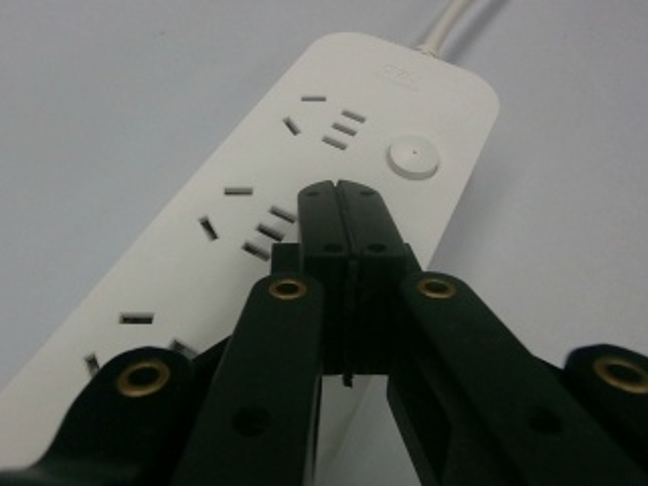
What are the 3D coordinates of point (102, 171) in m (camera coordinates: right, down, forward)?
(-0.084, -0.027, 0.162)

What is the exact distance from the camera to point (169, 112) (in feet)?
0.588

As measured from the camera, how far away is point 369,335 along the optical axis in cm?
8.5

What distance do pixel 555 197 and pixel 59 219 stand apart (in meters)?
0.179

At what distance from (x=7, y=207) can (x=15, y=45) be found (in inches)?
3.83

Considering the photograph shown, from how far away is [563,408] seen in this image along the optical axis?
54mm

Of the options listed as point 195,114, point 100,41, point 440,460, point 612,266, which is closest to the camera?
point 440,460

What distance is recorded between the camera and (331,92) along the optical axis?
0.143m

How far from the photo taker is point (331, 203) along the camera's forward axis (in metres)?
0.100

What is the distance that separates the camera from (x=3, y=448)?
3.37 inches

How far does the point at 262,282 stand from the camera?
7.8cm

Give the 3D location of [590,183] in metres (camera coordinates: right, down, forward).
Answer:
(0.100, -0.023, 0.169)

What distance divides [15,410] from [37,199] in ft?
0.299

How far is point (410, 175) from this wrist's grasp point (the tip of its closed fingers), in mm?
31

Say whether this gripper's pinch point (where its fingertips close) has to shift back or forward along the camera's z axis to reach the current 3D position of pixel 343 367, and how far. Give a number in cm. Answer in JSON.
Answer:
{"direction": "back", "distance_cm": 2.5}

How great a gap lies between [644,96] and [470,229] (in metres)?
0.114

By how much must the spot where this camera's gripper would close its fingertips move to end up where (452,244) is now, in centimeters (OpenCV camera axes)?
(3.9, -0.2, 4.1)

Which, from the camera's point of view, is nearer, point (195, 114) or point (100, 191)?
point (100, 191)

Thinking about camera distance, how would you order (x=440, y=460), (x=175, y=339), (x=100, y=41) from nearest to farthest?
(x=440, y=460)
(x=175, y=339)
(x=100, y=41)

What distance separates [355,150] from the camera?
13.0cm

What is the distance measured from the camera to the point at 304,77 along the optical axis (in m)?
0.146

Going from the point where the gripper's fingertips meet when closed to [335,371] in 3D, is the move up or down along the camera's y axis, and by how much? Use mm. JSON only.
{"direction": "down", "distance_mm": 23}

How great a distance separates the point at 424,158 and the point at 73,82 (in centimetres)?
15.7

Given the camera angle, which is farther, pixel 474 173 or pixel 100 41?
pixel 100 41

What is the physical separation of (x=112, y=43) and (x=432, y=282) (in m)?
0.197

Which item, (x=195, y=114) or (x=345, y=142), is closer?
(x=345, y=142)

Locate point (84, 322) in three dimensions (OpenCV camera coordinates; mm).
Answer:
(-56, 19, 100)
